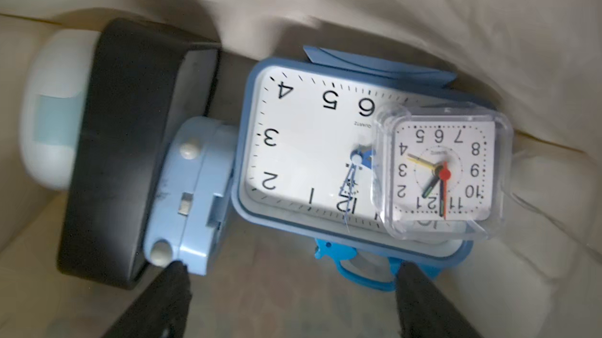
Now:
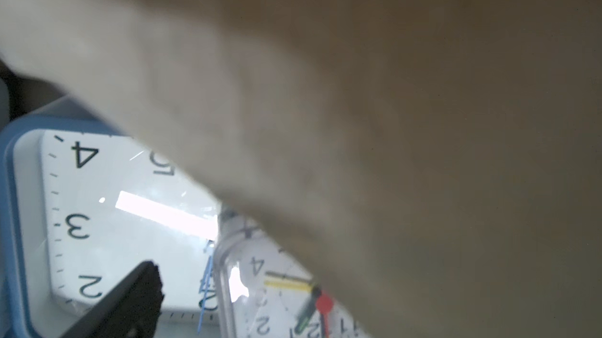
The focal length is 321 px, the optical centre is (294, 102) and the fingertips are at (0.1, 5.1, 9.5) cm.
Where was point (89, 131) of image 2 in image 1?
[300, 70]
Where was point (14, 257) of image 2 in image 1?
[241, 145]
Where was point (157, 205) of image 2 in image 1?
[319, 128]
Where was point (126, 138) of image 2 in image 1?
[318, 78]
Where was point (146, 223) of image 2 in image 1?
[311, 140]
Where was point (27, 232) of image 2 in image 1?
[248, 132]
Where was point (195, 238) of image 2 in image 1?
[341, 156]
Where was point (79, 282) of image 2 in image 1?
[263, 177]
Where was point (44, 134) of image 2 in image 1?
[267, 73]
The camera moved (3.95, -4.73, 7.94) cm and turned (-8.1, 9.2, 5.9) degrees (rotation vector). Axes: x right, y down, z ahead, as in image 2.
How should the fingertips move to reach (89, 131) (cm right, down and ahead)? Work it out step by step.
In image 1: (300, 70)
Lens distortion: small
With the camera's turn undone = (300, 70) rotated by (8.1, -9.2, -5.9) degrees = (242, 25)
Shift in x = 242 - 89 = 153 px
Pixels from centre = 242 - 294 = -52 px
Depth = (focal length * move right - pixels from centre * move ahead) / shift = (321 * 3.95 - (-52) * 7.94) / 153 = (1267.95 - (-412.88)) / 153 = 1680.83 / 153 = 11.0 cm
Right of the camera = (x - centre x) * depth / focal length = (89 - 294) * 11.0 / 321 = -7.0 cm
Down from the camera = (y - centre y) * depth / focal length = (131 - 102) * 11.0 / 321 = 1.0 cm
Offset = (right, down, depth) - fingertips = (-7.0, 1.0, 11.0) - (0.1, 5.1, 9.5) = (-7.1, -4.1, 1.5) cm
Between the fingers? no
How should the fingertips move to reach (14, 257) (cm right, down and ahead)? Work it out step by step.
In image 1: (241, 145)
Lens distortion: small
With the camera's turn undone = (241, 145) rotated by (8.1, -9.2, -5.9) degrees = (190, 108)
Shift in x = 190 - 14 = 176 px
Pixels from centre = 190 - 294 = -104 px
Depth = (focal length * move right - pixels from centre * move ahead) / shift = (321 * 3.95 - (-104) * 7.94) / 176 = (1267.95 - (-825.76)) / 176 = 2093.71 / 176 = 11.9 cm
Right of the camera ≈ -10.4 cm
Down from the camera ≈ 5.4 cm
Offset = (right, down, depth) - fingertips = (-10.4, 5.4, 11.9) - (0.1, 5.1, 9.5) = (-10.5, 0.3, 2.4) cm
Between the fingers? no
